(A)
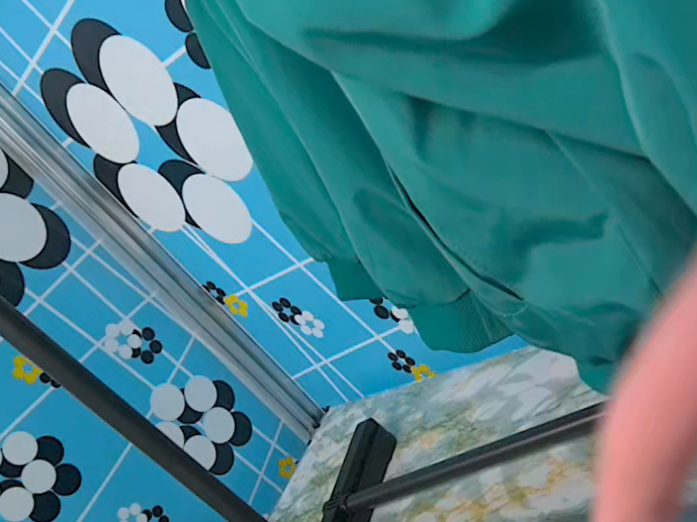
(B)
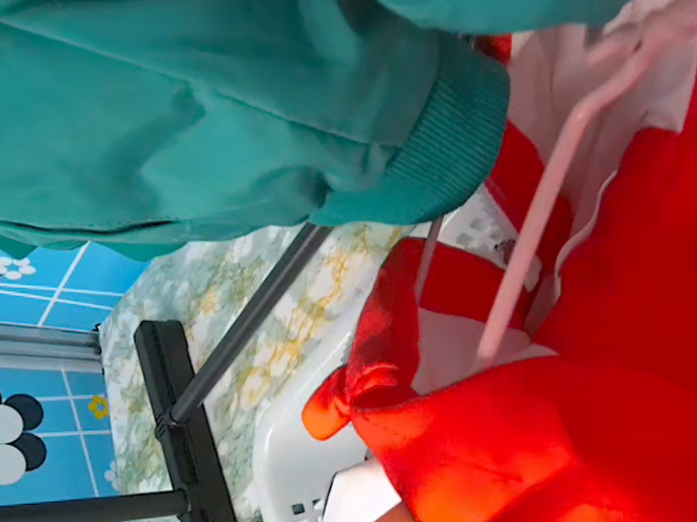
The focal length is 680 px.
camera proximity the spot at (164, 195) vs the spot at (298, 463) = spot at (164, 195)
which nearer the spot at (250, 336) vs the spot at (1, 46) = spot at (1, 46)
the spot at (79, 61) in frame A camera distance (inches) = 32.0
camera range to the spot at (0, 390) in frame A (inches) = 31.6
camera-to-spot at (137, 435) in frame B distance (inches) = 30.2
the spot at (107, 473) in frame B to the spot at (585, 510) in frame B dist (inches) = 34.8
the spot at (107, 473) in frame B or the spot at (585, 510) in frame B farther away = spot at (107, 473) in frame B
